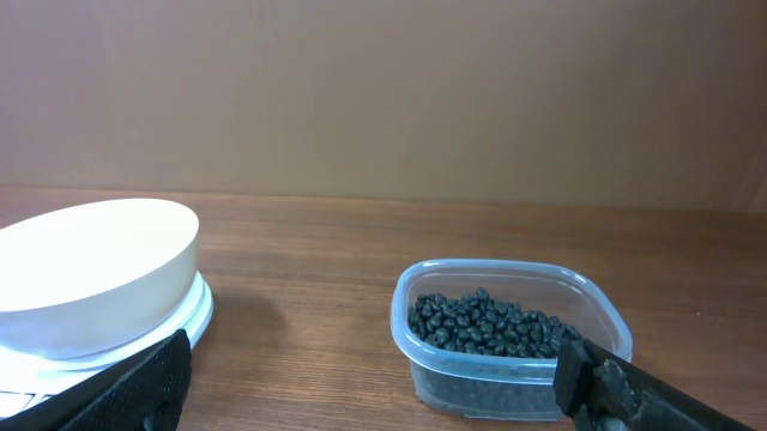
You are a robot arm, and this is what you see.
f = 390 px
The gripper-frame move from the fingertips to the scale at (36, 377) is 252 millimeters left, 155 millimeters down and 134 millimeters forward.
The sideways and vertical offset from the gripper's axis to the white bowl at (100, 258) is 266 millimeters left and 117 millimeters down.
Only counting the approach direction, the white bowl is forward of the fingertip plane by 241 millimeters.
